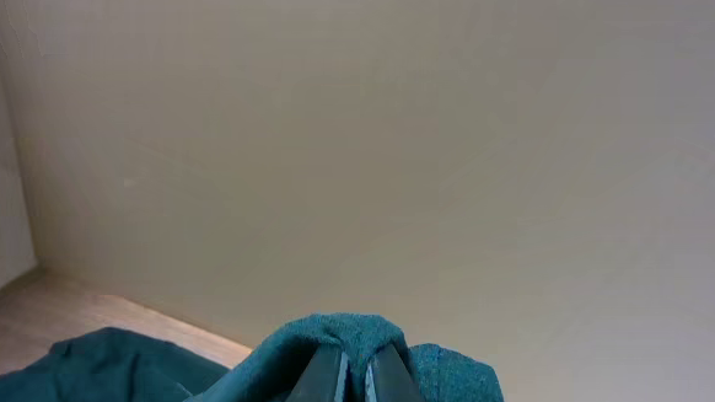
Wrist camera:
When point (382, 175) and point (164, 283) are compared by camera distance, the farther is point (164, 283).
When point (191, 231) and point (684, 250) are compared by camera distance, the farther is point (191, 231).
When point (189, 353) and point (636, 282) are compared by camera distance, the farther is point (189, 353).
From the viewpoint of this photo, point (386, 282) is 561 mm away.
